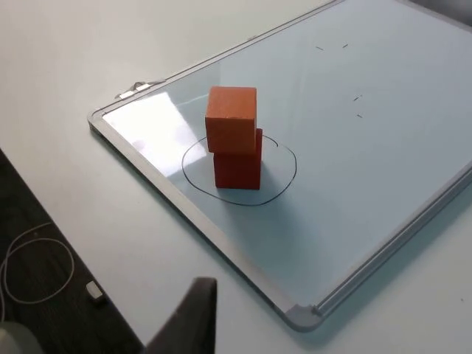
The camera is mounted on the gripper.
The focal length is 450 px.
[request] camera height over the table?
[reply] 38.0 cm
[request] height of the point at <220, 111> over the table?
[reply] 10.5 cm
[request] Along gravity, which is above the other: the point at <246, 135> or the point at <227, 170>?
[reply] The point at <246, 135>
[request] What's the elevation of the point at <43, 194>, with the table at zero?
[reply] 0.0 cm
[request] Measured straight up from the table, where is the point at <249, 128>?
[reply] 9.5 cm
